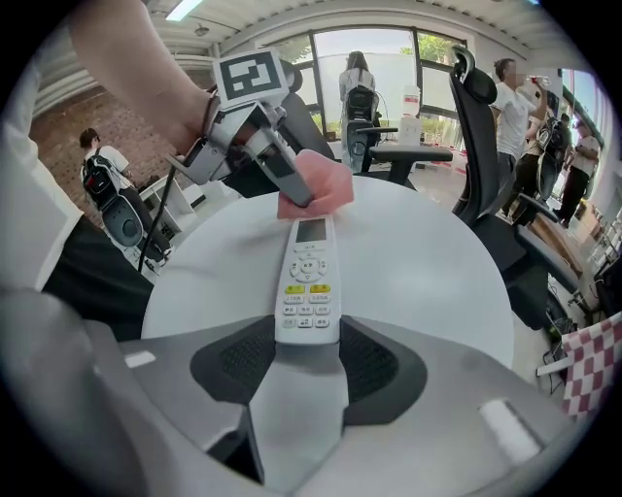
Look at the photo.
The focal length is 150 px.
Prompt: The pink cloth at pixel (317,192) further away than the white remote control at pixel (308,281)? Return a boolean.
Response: true

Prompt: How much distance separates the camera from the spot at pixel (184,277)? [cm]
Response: ~17.6 centimeters

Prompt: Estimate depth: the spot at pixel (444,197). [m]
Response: ~1.364 meters

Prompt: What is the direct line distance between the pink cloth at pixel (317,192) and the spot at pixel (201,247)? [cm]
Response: ~20.9 centimeters

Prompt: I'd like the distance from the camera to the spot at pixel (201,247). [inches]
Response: ~8.5 inches

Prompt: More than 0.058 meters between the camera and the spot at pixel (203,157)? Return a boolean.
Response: true

